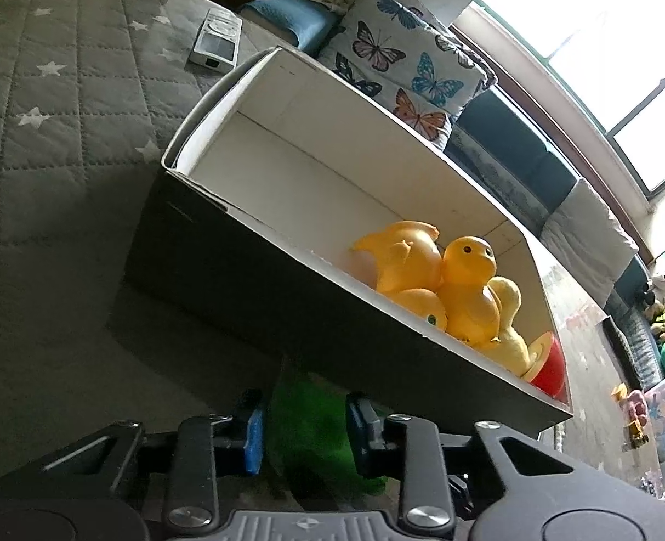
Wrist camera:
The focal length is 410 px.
Is point column 158, row 82 nearer the camera than point column 363, row 426 is? Answer yes or no.
Answer:
no
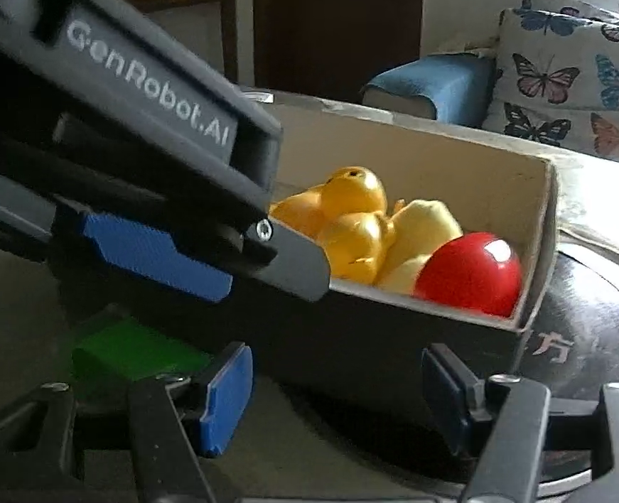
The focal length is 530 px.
Is point column 264, row 435 nearer the camera than point column 268, row 146 is? Answer yes or no.
Answer:
no
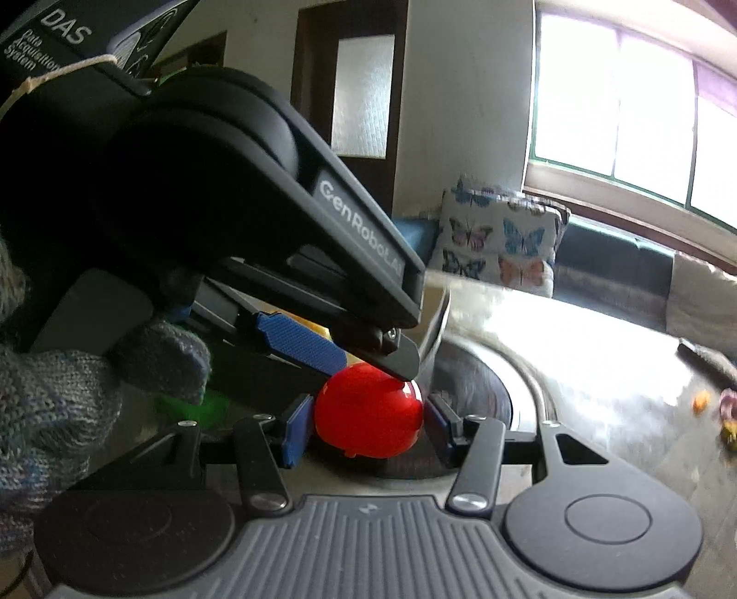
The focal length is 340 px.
Is point column 566, row 262 nearer the camera than point column 204, row 52 is? Answer yes or no.
Answer:
yes
